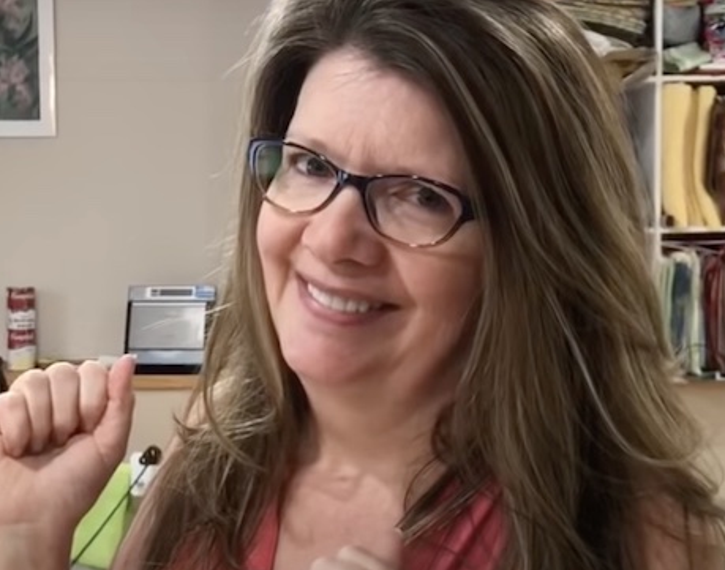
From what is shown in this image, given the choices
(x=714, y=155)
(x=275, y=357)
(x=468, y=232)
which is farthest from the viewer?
(x=714, y=155)

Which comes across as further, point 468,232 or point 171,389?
point 171,389

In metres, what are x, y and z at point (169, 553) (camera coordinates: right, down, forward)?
(-0.10, 0.13, 0.50)

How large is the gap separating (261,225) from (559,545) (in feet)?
0.63

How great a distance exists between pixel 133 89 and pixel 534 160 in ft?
4.64

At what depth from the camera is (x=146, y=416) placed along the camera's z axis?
105 centimetres

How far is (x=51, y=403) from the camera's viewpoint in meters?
0.46

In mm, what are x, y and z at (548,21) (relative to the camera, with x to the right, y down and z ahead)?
(77, -109, 428)

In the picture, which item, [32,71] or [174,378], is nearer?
[174,378]

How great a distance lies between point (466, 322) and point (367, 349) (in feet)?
0.15

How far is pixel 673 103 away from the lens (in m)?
1.47

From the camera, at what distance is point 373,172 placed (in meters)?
0.40

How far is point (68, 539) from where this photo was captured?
1.53 feet

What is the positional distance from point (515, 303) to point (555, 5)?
0.13 metres

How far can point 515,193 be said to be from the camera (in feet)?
1.37

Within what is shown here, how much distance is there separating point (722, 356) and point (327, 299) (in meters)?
1.23

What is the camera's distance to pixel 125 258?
175 cm

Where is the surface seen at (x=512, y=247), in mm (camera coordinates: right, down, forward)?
(63, -16, 429)

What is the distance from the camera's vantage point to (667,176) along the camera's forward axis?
1482mm

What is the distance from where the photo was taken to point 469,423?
0.46 metres

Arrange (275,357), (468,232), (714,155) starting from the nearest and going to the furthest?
(468,232)
(275,357)
(714,155)

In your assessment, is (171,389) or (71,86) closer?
(171,389)

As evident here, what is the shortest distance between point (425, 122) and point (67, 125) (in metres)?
1.45
